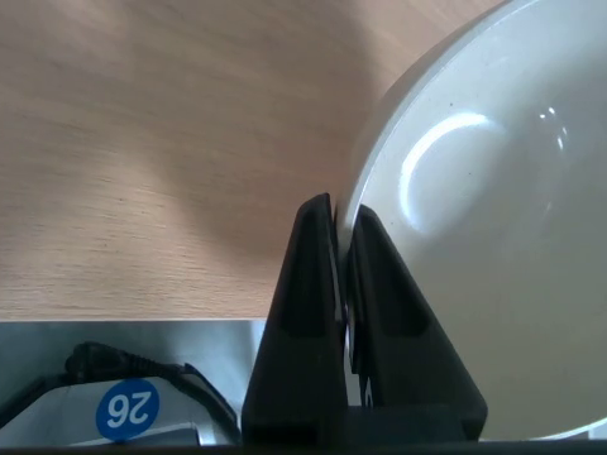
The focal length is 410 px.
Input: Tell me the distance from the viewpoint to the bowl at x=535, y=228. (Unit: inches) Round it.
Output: 8 in
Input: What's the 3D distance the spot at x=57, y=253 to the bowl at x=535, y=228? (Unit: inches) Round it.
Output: 8 in
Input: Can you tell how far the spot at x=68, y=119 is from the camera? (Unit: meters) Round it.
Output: 0.13 m
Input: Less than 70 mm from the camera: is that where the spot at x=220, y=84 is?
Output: No
